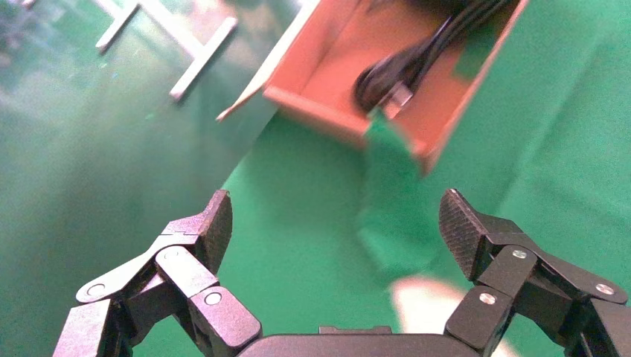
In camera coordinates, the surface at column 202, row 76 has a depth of 1597 millimeters.
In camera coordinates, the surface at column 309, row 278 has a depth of 304 millimeters.
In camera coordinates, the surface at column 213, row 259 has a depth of 128 millimeters.
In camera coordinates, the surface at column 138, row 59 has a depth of 1767 millimeters.
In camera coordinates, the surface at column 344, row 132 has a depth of 300 millimeters.
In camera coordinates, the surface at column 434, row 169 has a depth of 295 millimeters.
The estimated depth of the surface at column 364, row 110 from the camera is 343 millimeters.
